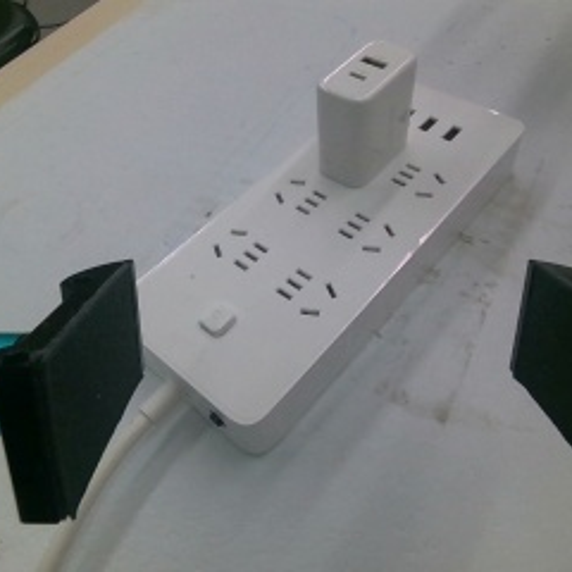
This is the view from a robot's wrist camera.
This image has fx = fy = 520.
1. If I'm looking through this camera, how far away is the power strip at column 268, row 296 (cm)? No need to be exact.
About 22 cm.
